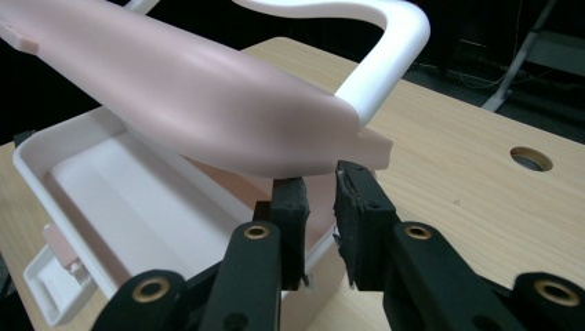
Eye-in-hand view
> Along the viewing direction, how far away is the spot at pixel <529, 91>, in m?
1.729
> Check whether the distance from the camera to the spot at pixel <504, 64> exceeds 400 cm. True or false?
false
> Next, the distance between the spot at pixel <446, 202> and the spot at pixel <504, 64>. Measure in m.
2.021
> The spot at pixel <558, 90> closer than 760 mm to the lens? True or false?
false
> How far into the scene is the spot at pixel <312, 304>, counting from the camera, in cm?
22.5
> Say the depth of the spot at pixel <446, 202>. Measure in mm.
345
